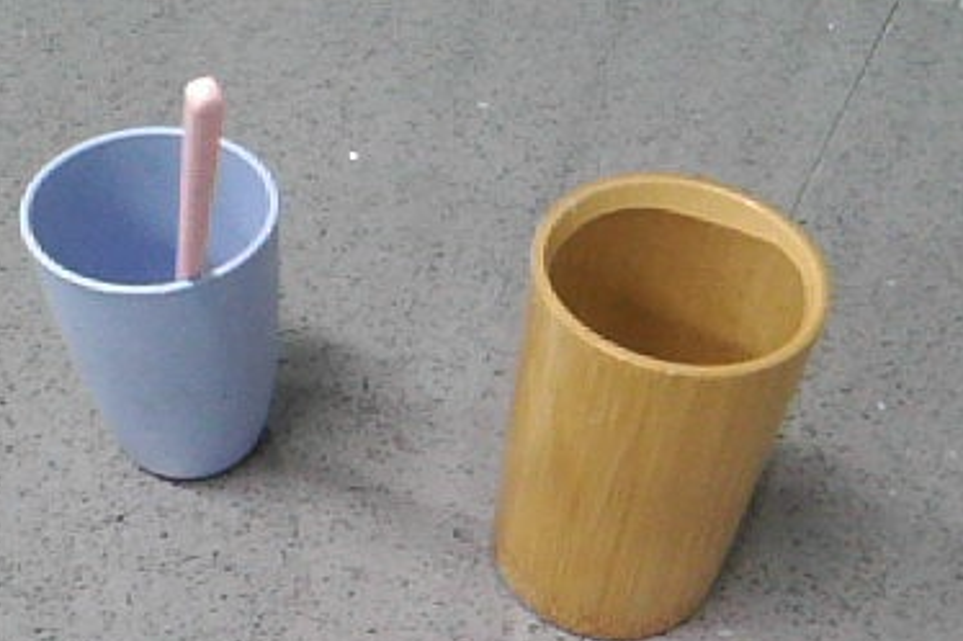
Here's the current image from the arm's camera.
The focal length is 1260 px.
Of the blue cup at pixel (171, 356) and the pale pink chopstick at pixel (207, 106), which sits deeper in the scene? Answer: The blue cup.
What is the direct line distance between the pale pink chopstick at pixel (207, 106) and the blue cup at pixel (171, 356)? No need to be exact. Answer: ~5 inches.
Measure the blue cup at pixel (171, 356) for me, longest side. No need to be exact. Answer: ~5 inches.
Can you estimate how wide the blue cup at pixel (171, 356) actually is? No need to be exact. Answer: ~3 inches.
